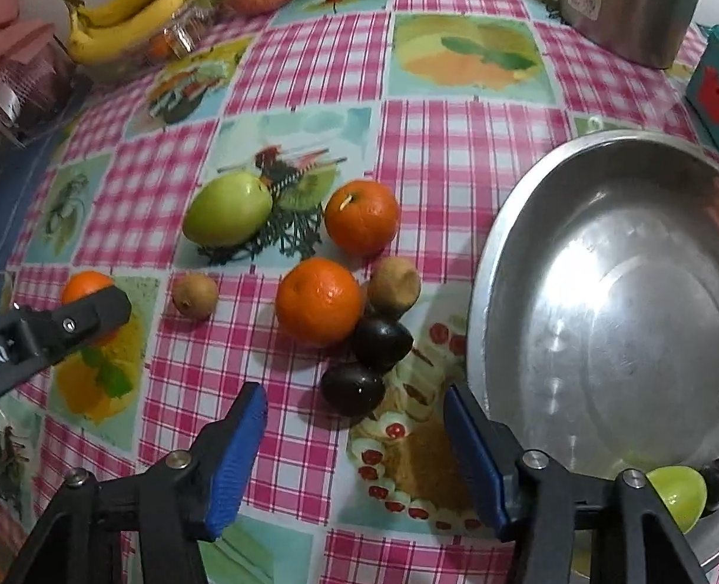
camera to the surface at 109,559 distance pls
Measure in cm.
4.9
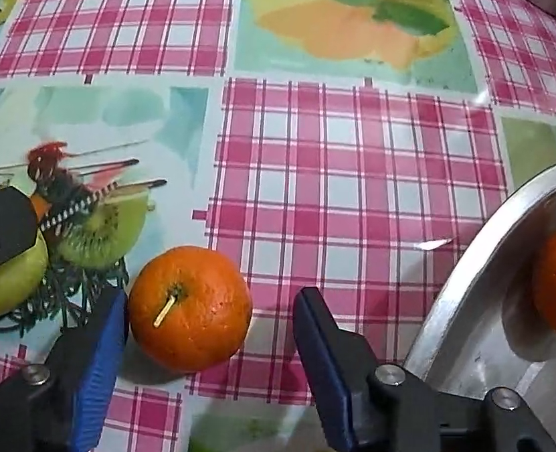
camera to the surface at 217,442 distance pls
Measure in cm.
12.1
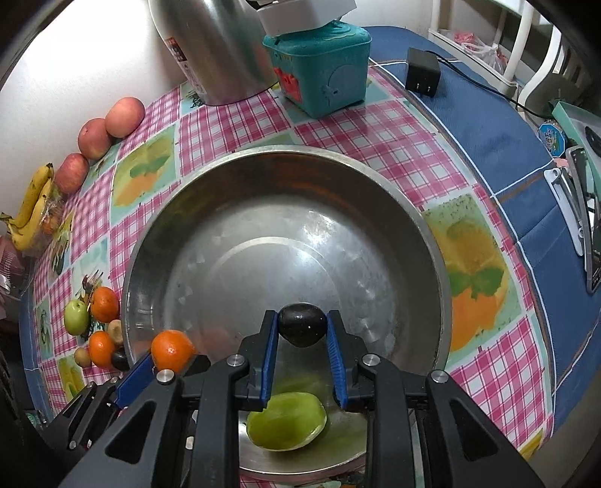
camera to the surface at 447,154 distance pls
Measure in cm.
16.7
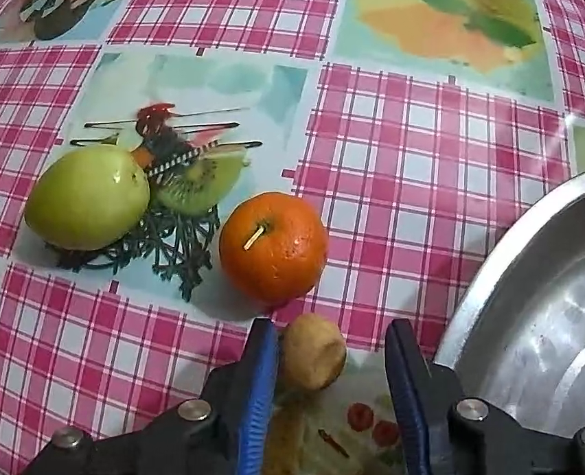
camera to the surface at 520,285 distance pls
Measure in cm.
12.8
